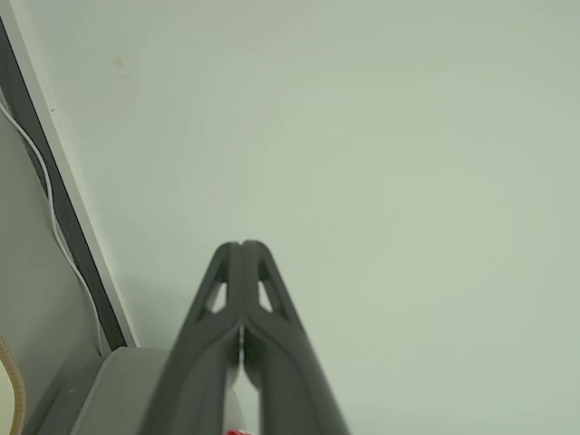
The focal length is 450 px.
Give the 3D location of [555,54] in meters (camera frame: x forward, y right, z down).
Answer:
(0.536, 0.295, -0.182)

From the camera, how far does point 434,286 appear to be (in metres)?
0.743

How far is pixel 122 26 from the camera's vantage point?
54.2 cm

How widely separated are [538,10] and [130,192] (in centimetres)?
57.5

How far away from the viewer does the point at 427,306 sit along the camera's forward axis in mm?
768

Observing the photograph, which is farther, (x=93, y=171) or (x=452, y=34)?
(x=93, y=171)

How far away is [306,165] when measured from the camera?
644mm

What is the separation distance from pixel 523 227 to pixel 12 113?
748mm

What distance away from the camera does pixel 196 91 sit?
0.587m

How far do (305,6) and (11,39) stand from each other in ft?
1.256

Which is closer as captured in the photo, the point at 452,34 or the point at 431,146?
the point at 452,34

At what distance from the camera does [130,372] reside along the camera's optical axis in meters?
0.652

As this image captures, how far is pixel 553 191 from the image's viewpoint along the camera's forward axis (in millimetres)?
633

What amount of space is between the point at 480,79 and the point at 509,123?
0.233 ft

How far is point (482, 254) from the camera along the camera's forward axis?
70.0 centimetres

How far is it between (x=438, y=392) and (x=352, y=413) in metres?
0.176

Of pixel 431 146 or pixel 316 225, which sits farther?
pixel 316 225

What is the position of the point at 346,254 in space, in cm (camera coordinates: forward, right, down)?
(72.7, 8.8, 5.9)

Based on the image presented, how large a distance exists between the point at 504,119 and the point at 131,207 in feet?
1.774

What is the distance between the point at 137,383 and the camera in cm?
63.5

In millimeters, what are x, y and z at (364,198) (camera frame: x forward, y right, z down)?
(667, 106, -28)

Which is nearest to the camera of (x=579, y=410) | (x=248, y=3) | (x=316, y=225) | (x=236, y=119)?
(x=248, y=3)

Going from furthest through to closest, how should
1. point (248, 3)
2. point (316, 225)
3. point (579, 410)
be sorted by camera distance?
point (579, 410) → point (316, 225) → point (248, 3)
